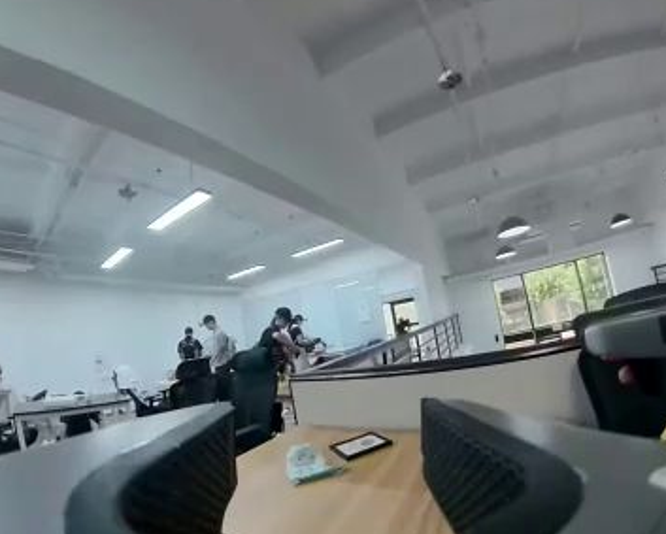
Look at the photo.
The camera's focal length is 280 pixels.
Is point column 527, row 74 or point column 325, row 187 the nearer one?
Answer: point column 325, row 187
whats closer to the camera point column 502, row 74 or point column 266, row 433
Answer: point column 266, row 433
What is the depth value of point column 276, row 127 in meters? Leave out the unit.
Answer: 1.70
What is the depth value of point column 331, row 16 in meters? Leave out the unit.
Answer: 2.00
